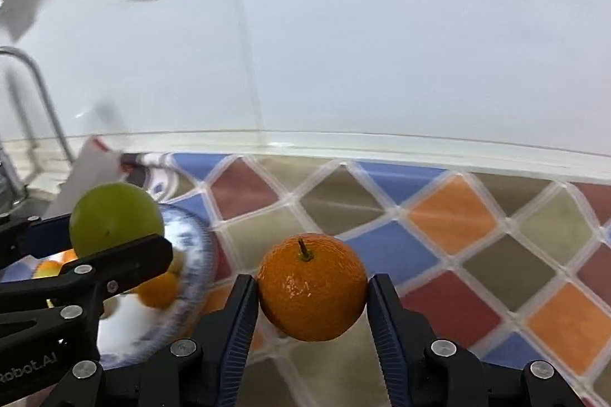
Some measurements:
If the apple were turned to face away from the orange seen at 312,288, which way would it face in the image, left or right? -> left
Which vertical line of a 3x3 composition grid lies farther from the apple: right or left? -> right
For someone facing the lens head-on, which arm, left or right, could reach the plate seen at 196,253 without crossing their body? -> right
